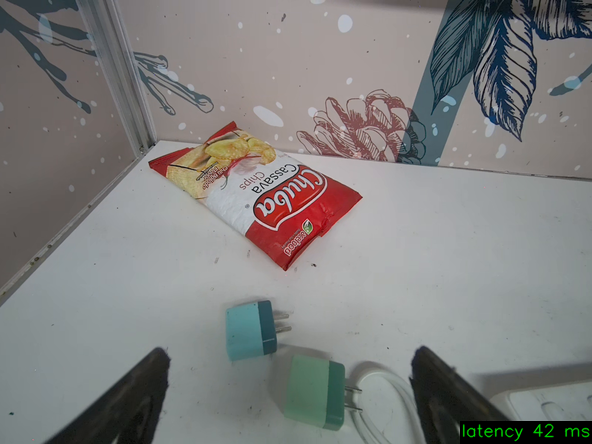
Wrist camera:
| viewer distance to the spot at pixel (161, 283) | 283 millimetres |
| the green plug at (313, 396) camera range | 196 millimetres |
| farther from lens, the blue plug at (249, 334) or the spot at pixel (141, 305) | the spot at pixel (141, 305) |
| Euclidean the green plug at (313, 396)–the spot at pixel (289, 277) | 124 millimetres |
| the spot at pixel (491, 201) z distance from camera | 434 millimetres |
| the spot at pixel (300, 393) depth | 197 millimetres |
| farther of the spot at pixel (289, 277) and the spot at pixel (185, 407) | the spot at pixel (289, 277) |
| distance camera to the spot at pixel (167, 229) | 339 millimetres |
